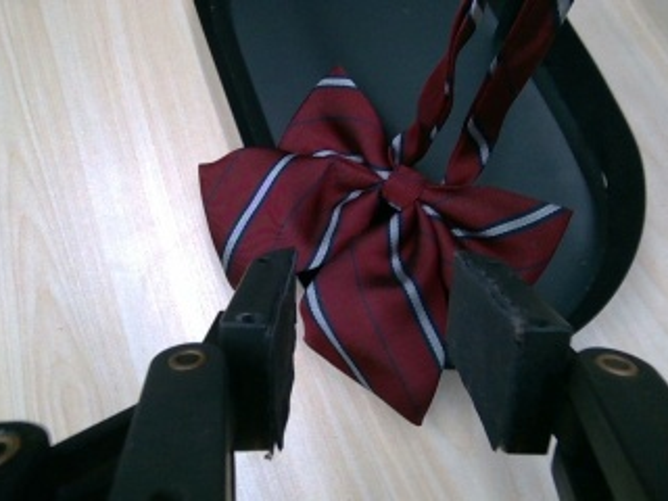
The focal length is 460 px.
the spot at (368, 307) distance from viewpoint:
179 mm
camera range to the spot at (259, 470):
204 mm
the spot at (261, 426) range from camera:
75 mm
the spot at (349, 312) camera range:
181 mm
lens-to-spot at (343, 178) distance:
199 mm
nearer of the spot at (245, 55) and the spot at (550, 236):
the spot at (550, 236)
